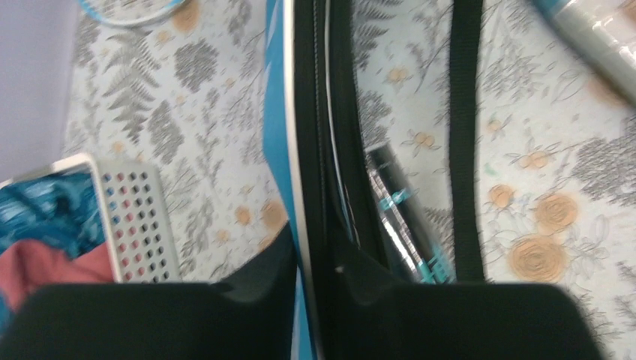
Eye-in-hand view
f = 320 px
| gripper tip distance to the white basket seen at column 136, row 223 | 28.1 centimeters. |
